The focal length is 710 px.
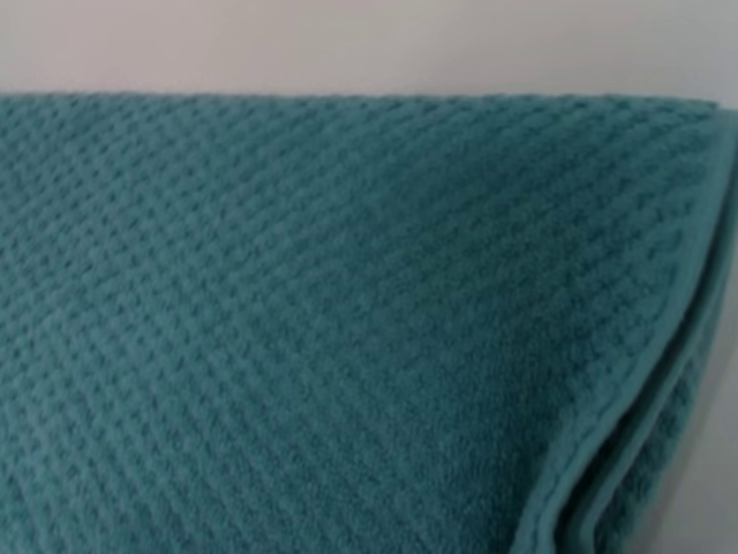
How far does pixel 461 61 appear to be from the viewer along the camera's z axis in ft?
0.716

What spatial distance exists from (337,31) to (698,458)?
16.1 centimetres

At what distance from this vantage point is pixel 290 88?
8.94 inches

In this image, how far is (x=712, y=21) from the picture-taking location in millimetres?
209

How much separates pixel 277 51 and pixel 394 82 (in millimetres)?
40

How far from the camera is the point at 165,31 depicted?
237 millimetres

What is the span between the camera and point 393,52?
8.74 inches

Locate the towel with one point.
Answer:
(323, 323)

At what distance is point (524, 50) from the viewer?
21.6 cm

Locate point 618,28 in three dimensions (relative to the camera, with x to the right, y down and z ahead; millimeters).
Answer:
(79, -71, 212)

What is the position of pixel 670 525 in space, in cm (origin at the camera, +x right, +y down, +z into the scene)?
(8.4, 6.7, 18.8)

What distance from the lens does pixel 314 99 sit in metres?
0.222

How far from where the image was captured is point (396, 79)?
8.69 inches

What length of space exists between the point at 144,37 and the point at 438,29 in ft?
0.316

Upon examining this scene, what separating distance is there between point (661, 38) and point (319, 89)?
0.333 feet
